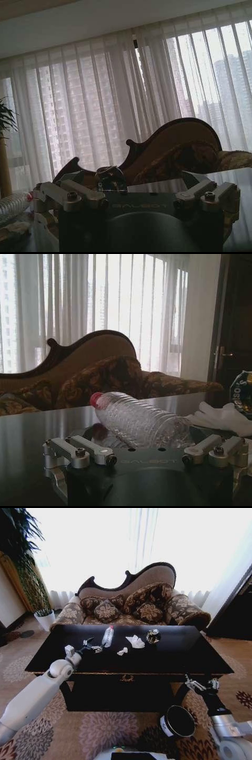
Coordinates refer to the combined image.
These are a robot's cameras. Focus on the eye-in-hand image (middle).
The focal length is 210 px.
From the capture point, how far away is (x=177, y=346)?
3.206 m

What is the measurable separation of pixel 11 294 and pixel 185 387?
173.8cm

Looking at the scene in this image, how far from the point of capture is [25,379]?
146.8 cm

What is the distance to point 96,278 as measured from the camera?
2.355m

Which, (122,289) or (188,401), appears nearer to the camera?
(188,401)

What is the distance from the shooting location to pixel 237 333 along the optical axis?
2162 mm

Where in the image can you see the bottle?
(139, 421)

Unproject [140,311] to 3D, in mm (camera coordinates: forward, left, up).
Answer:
(2729, -197, 897)

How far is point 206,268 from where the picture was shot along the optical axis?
7.270ft

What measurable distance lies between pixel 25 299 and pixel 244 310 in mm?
2200

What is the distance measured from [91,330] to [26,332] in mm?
684

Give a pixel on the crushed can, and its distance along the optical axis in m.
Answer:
(249,391), 0.435 m

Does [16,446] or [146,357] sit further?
[146,357]

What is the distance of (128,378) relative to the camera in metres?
1.652

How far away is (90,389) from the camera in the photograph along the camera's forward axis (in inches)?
58.56

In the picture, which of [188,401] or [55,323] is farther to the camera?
[55,323]

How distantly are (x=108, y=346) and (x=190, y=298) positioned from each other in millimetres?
1274

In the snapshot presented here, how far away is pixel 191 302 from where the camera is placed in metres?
2.402

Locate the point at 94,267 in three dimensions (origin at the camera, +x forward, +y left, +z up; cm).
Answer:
(231.8, 35.4, 126.3)
